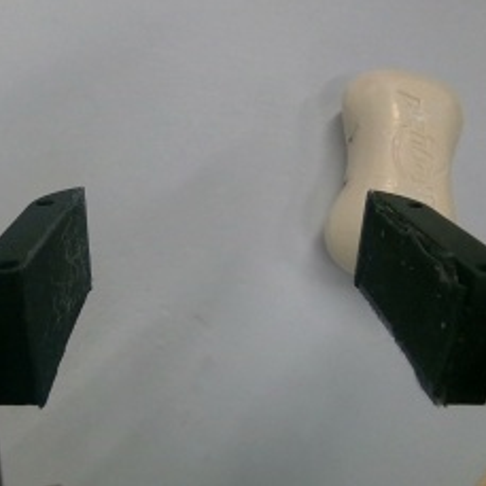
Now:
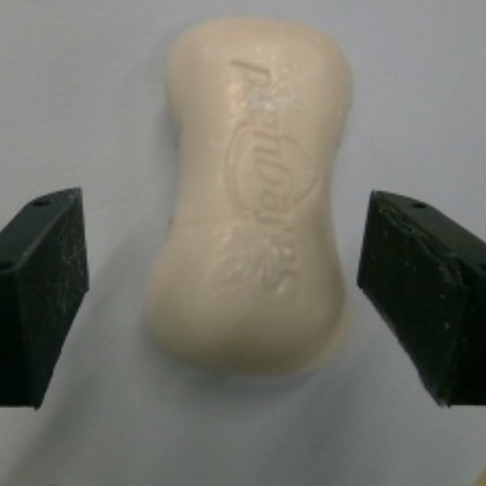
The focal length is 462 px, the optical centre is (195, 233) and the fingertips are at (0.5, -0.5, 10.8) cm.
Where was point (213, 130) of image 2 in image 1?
[384, 126]
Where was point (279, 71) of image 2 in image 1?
[425, 100]
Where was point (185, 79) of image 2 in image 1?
[364, 98]
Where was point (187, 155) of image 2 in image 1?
[363, 140]
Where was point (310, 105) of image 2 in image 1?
[443, 122]
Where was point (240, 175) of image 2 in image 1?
[401, 153]
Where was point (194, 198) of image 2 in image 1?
[369, 164]
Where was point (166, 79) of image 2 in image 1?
[344, 99]
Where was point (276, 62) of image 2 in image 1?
[424, 95]
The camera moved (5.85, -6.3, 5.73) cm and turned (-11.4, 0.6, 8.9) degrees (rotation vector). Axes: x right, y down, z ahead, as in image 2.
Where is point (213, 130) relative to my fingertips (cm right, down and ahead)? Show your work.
Same point in image 1: (384, 126)
Lens distortion: small
Corrected for the turn = (384, 126) rotated by (11.4, -0.6, -8.9) degrees = (365, -7)
Disparity in x = 365 − 213 = 152 px
Pixels from centre = 365 − 195 = 170 px
Depth = (focal length × move right − pixels from centre × move ahead) ÷ disparity = (462 × 5.85 − 170 × 5.73) ÷ 152 = (2702.7 − 974.1) ÷ 152 = 1728.6 ÷ 152 = 11.4 cm
Right of the camera = (x − centre x) × depth ÷ focal length = (213 − 195) × 11.4 ÷ 462 = 0.4 cm
Down from the camera = (y − centre y) × depth ÷ focal length = (130 − 233) × 11.4 ÷ 462 = -2.5 cm
From the fingertips = (right, down, depth) − fingertips = (0.4, -2.5, 11.4) − (0.5, -0.5, 10.8) = (-0.1, -2.0, 0.6) cm
Between the fingers? no
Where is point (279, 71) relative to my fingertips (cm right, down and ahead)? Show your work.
Same point in image 1: (425, 100)
Lens distortion: small
Corrected for the turn = (425, 100) rotated by (11.4, -0.6, -8.9) degrees = (407, -44)
Disparity in x = 407 − 279 = 128 px
Pixels from centre = 407 − 195 = 212 px
Depth = (focal length × move right − pixels from centre × move ahead) ÷ disparity = (462 × 5.85 − 212 × 5.73) ÷ 128 = (2702.7 − 1214.76) ÷ 128 = 1487.94 ÷ 128 = 11.6 cm
Right of the camera = (x − centre x) × depth ÷ focal length = (279 − 195) × 11.6 ÷ 462 = 2.1 cm
Down from the camera = (y − centre y) × depth ÷ focal length = (71 − 233) × 11.6 ÷ 462 = -4.1 cm
From the fingertips = (right, down, depth) − fingertips = (2.1, -4.1, 11.6) − (0.5, -0.5, 10.8) = (1.6, -3.6, 0.8) cm
Between the fingers? no
